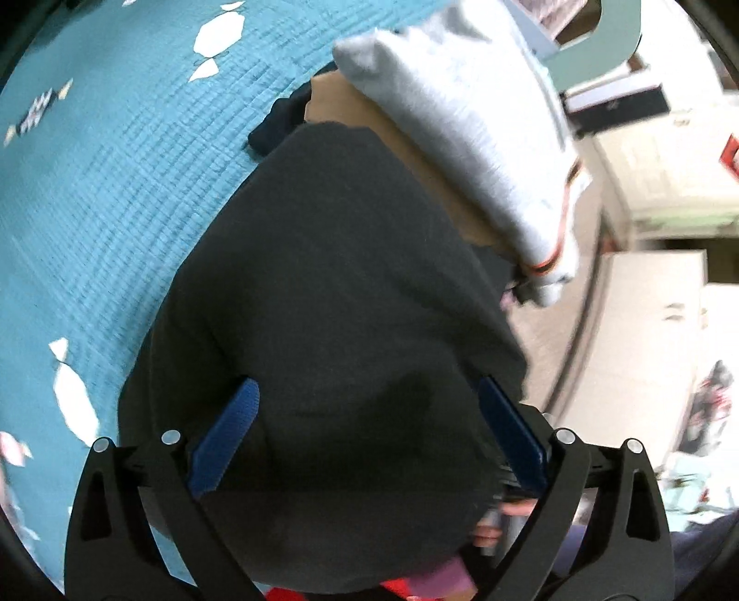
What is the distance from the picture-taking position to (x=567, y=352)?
1118mm

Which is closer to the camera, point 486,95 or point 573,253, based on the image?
point 486,95

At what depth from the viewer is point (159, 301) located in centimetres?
20.4

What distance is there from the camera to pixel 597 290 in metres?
1.177

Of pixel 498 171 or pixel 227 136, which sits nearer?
pixel 498 171

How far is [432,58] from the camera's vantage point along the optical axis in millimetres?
107

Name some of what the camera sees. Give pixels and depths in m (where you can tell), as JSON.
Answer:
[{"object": "grey sweatshirt", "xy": [462, 129], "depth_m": 0.122}, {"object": "folded black garment", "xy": [333, 323]}, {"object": "teal quilt", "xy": [115, 184]}]

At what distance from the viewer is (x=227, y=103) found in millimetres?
196

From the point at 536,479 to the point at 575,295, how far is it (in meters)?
1.428

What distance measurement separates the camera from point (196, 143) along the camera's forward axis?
0.190 m

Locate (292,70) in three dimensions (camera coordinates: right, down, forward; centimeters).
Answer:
(-8.2, -23.6, 21.4)

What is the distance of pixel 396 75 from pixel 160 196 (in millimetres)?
213

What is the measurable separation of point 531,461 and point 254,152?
283 millimetres

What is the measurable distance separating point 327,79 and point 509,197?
14.3cm

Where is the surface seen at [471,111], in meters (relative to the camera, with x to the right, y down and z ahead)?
(0.053, -0.099, 0.119)

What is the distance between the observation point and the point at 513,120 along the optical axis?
132 millimetres

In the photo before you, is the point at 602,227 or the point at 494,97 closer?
the point at 494,97

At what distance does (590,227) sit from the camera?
3.841 ft
